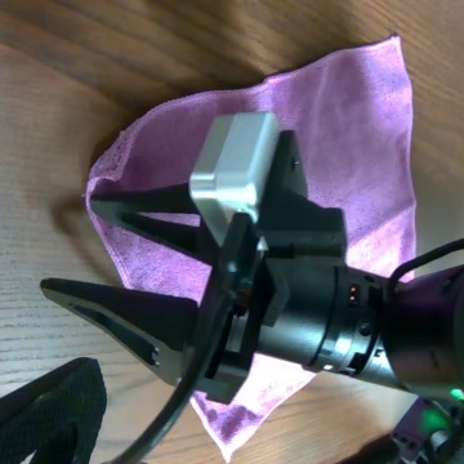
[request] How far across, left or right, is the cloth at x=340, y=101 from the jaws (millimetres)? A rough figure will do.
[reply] Estimate: 40 mm to the right.
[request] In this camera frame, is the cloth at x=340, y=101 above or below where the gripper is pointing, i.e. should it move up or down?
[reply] The answer is up.
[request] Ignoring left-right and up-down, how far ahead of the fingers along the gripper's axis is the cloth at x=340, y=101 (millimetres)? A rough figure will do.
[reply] Around 277 mm to go.
